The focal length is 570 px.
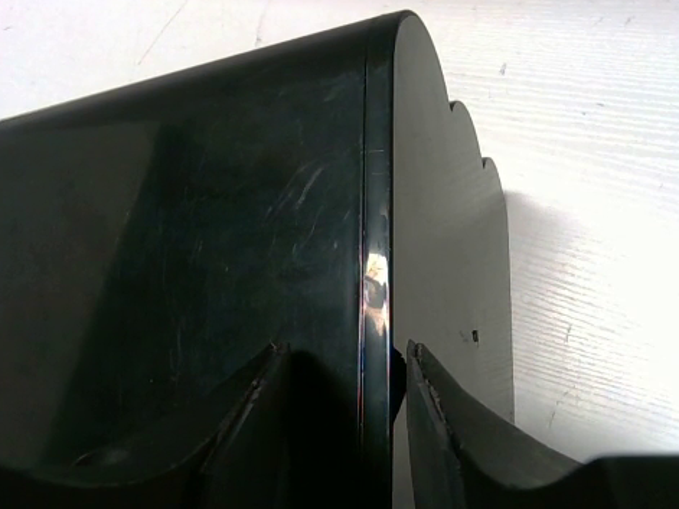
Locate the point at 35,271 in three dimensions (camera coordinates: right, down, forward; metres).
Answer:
(-0.103, 0.006, 0.196)

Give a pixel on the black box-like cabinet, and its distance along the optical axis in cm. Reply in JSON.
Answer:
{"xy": [156, 255], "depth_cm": 17.2}

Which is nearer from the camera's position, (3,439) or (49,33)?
(3,439)

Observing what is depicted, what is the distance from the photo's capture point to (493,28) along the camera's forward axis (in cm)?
35.2

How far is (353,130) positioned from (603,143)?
0.696 feet

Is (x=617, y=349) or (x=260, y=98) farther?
(x=617, y=349)

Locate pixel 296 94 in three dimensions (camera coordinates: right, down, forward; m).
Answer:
(-0.012, -0.044, 0.162)

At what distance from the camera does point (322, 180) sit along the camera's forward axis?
150mm

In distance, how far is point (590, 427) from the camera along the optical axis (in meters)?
0.273

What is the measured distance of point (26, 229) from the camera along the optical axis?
0.669ft

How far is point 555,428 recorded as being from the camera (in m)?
0.280

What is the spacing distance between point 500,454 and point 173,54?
0.467 meters

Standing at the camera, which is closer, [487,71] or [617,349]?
[617,349]

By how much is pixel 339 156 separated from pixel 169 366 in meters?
0.076

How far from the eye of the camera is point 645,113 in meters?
0.300

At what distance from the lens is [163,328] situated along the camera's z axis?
6.47 inches

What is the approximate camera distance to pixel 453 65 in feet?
1.175

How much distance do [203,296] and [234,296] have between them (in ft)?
0.035
